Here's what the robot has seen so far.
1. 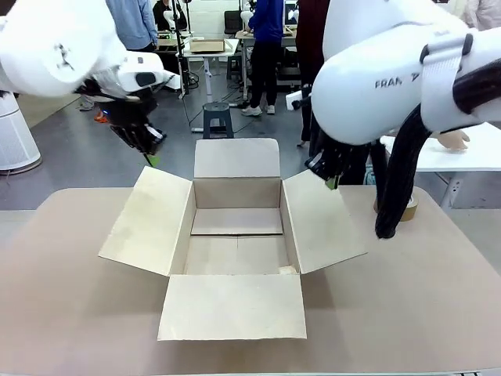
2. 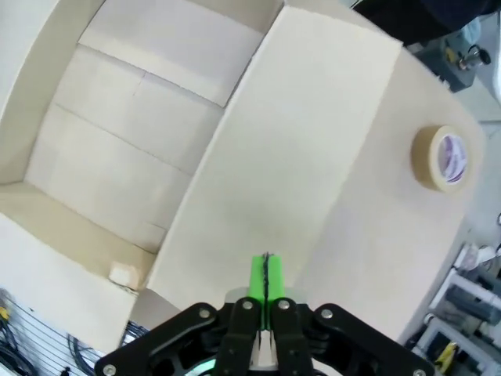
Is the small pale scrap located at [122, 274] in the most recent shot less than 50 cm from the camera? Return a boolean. true
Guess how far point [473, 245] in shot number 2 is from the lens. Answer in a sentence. The camera sees point [473, 245] in shot number 2 at a depth of 146.7 cm.
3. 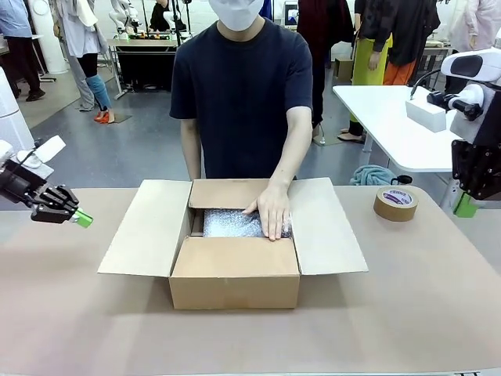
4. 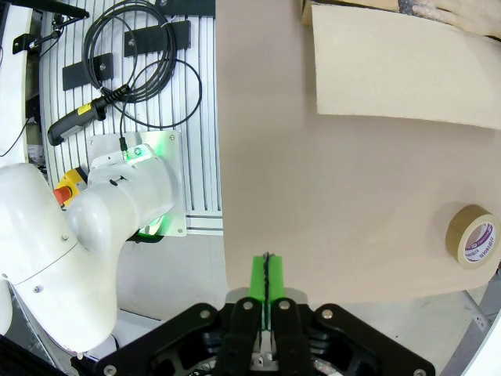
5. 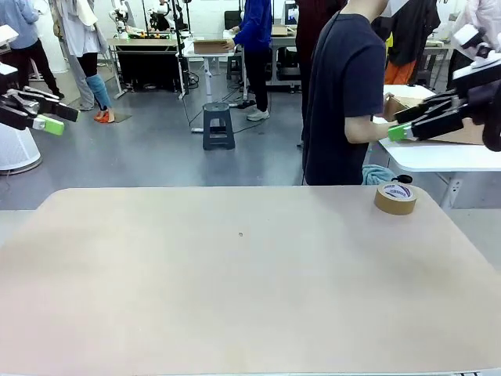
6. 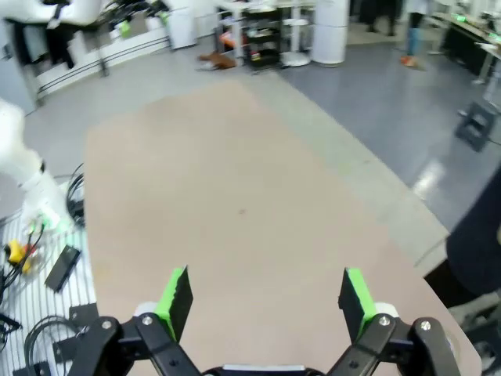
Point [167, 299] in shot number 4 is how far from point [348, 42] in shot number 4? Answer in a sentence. As the crow flies, point [348, 42] in shot number 4 to point [167, 299] in shot number 4 is 157.4 cm.
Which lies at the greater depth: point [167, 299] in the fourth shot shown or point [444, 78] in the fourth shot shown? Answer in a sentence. Ranking point [167, 299] in the fourth shot shown and point [444, 78] in the fourth shot shown by depth, the farther comes out as point [167, 299] in the fourth shot shown.
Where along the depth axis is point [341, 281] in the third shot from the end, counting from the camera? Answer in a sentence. Relative to the camera, point [341, 281] in the third shot from the end sits at a depth of 46.7 cm.
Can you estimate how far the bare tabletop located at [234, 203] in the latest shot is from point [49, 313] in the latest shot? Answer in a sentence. Measured in 3D, the distance from point [49, 313] in the latest shot to the bare tabletop located at [234, 203] in the latest shot is 61.2 cm.
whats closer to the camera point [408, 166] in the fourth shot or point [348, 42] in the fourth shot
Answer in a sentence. Comparing how far point [408, 166] in the fourth shot and point [348, 42] in the fourth shot are from the camera, the nearer is point [348, 42] in the fourth shot.
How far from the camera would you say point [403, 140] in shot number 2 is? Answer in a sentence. The camera's distance to point [403, 140] in shot number 2 comes out to 39.3 cm.
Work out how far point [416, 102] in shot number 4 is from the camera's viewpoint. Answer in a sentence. The scene depth at point [416, 102] in shot number 4 is 26.4 cm.
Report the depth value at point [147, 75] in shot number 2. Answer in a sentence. The z-distance from the camera to point [147, 75] in shot number 2 is 33.5 cm.
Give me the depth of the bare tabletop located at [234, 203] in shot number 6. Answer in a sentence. From the look of it, the bare tabletop located at [234, 203] in shot number 6 is 61.7 cm from the camera.
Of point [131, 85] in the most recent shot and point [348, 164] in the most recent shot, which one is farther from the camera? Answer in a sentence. Checking point [348, 164] in the most recent shot against point [131, 85] in the most recent shot, the farther from the camera turns out to be point [131, 85] in the most recent shot.
